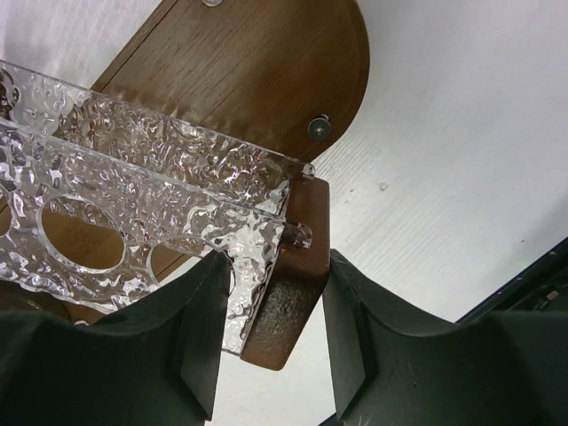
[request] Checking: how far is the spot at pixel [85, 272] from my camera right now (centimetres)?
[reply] 14.0 cm
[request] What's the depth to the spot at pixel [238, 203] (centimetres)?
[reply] 12.1 cm
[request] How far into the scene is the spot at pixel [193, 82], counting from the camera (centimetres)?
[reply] 16.7 cm
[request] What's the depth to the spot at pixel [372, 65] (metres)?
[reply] 0.185 m
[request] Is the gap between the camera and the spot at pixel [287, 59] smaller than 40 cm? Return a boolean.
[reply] True
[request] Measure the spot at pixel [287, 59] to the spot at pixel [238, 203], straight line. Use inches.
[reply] 3.2 in
